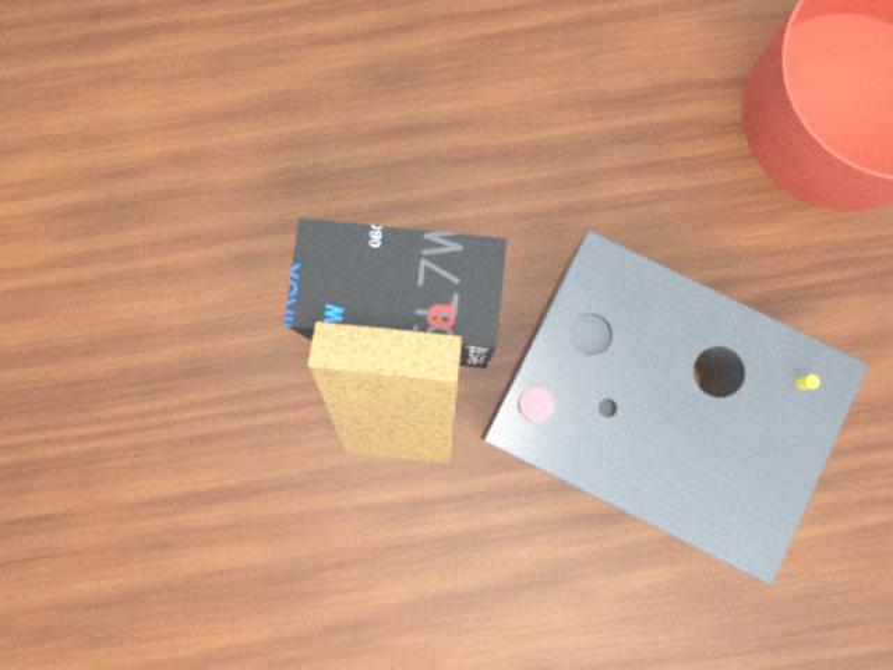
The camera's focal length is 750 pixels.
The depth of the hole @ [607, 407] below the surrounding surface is 10 mm.
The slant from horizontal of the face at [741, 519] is 0°.
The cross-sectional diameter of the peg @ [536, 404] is 13 mm.
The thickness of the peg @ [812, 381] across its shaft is 5 mm.
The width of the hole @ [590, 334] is 17 mm.
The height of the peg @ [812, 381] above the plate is 9 mm.
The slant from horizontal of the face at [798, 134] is 90°.
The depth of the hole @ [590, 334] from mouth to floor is 4 mm.
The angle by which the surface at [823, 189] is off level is 88°.
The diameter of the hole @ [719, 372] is 20 mm.
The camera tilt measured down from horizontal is 83°.
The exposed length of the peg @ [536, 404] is 10 mm.
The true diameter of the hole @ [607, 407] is 8 mm.
